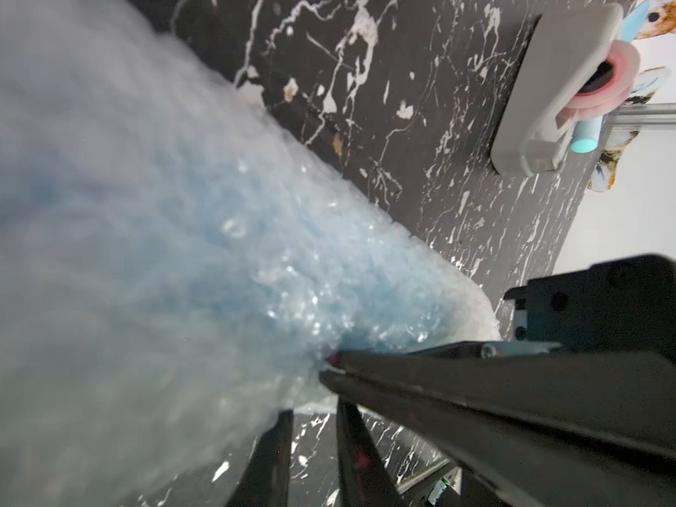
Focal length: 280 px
please estimate depth for the point at x=631, y=49
1: 8.4 inches
2: 27.3 inches
3: 15.2 inches
1: 8.4 inches
The point at x=374, y=106 is how far from the camera?
1: 8.6 inches
2: 5.5 inches
2: 5.5 inches
The point at x=503, y=213 and the point at x=631, y=29: which of them is farther from the lens?
1: the point at x=631, y=29
2: the point at x=503, y=213
1: the point at x=631, y=29
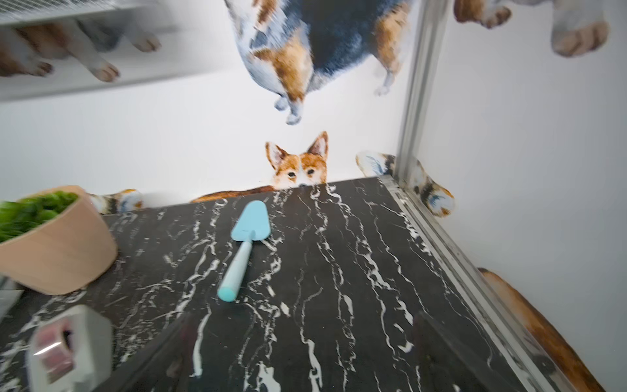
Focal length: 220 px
please estimate depth for the point at x=364, y=244
1: 14.6 inches
2: 9.2 inches
3: 5.8 inches
4: 23.3 inches
1: 14.6 inches
The point at x=427, y=361 is how far from the camera?
1: 2.1 inches
2: 3.4 inches
2: 3.4 inches
The point at x=199, y=306 and the point at x=172, y=108: which of them is farther from the lens?
1: the point at x=199, y=306
2: the point at x=172, y=108
2: the point at x=172, y=108
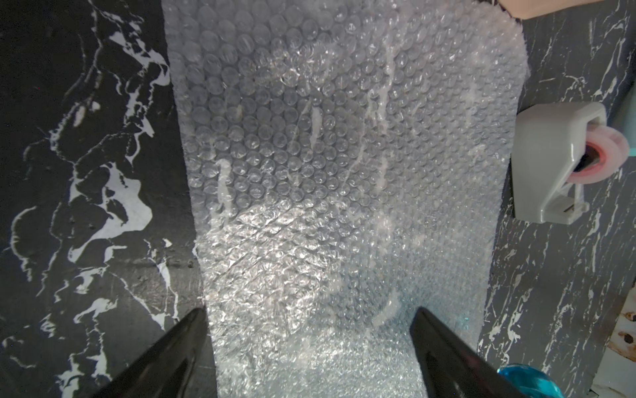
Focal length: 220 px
please estimate depth for the point at x=468, y=57
1: 7.6 inches
2: 5.3 inches
1: 7.6 inches
The point at x=174, y=102 is how far from the camera?
1: 5.1 inches
2: 2.5 inches
1: 5.1 inches
The point at x=188, y=375 and the point at x=167, y=114: which of them is farther from the lens?
1: the point at x=167, y=114
2: the point at x=188, y=375
1: the point at x=167, y=114
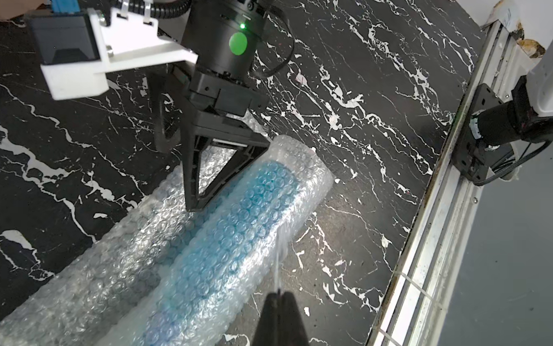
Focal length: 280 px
please estimate depth for the point at x=370, y=127
1: 16.1 inches
2: 3.3 inches
3: 7.3 inches
4: 1.5 inches
1: 16.1 inches
The point at x=471, y=331 is how far from the camera?
1: 15.9 inches
2: 31.6 inches
1: 15.9 inches
